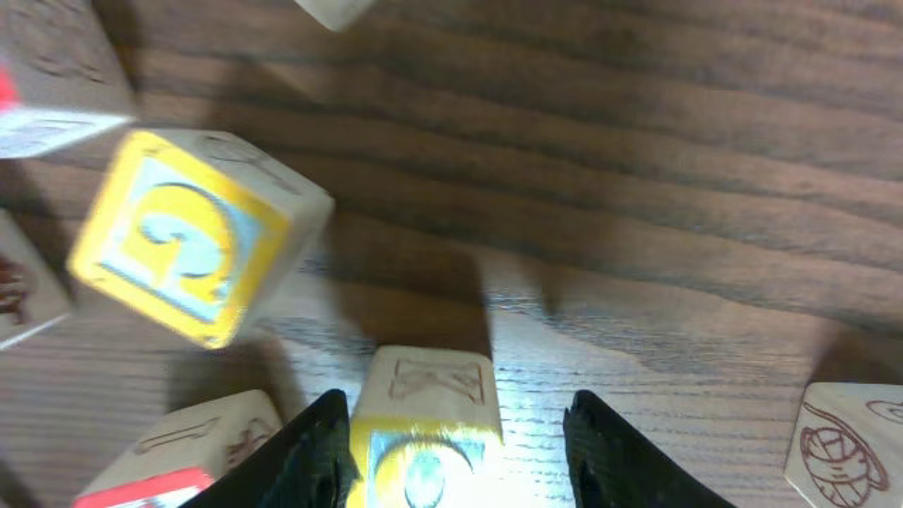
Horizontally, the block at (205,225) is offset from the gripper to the left.
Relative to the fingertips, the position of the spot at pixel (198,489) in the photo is lower.
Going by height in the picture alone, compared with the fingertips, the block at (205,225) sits higher.
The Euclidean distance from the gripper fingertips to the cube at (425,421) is 9mm.
